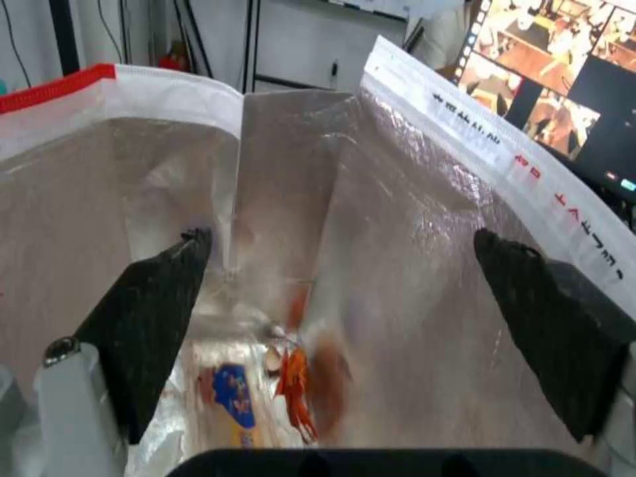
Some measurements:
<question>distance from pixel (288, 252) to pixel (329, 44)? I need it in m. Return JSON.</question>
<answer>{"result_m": 2.722}</answer>
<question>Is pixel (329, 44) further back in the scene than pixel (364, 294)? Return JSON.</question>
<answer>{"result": true}</answer>
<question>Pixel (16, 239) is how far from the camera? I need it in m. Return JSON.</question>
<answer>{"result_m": 0.212}</answer>
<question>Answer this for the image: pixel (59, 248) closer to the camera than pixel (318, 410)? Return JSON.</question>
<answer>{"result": true}</answer>
